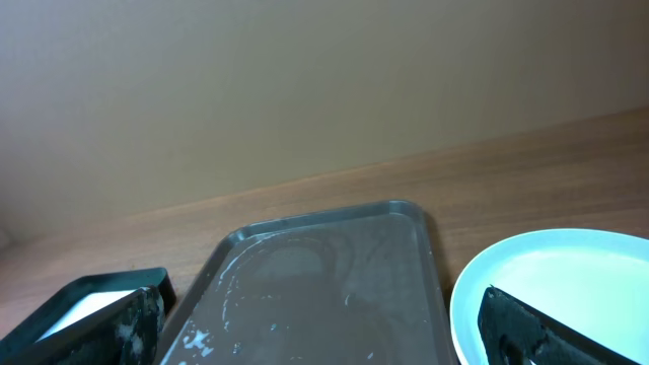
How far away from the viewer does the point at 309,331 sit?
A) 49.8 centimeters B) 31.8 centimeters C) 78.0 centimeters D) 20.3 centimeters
B)
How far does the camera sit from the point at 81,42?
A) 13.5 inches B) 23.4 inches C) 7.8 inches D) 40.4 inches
B)
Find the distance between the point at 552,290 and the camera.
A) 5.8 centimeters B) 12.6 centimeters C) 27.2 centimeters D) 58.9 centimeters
C)
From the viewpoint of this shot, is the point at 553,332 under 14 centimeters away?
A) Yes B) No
A)
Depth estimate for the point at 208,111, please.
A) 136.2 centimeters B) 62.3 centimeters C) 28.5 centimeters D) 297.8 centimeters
B)
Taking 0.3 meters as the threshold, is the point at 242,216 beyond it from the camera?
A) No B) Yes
B)
